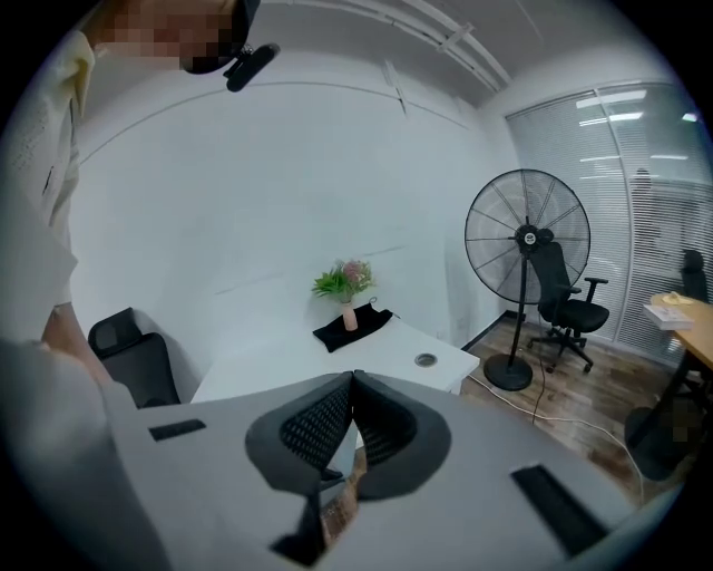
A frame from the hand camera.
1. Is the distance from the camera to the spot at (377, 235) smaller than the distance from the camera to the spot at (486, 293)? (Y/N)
Y.
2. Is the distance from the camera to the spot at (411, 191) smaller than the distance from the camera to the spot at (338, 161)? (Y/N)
N.
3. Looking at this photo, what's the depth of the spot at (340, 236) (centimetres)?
About 78.0 centimeters.
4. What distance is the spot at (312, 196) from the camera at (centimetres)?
About 69.8 centimeters.
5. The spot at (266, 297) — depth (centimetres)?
About 69.1 centimeters.
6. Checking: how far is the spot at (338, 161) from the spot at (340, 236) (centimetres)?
About 38.7 centimeters.
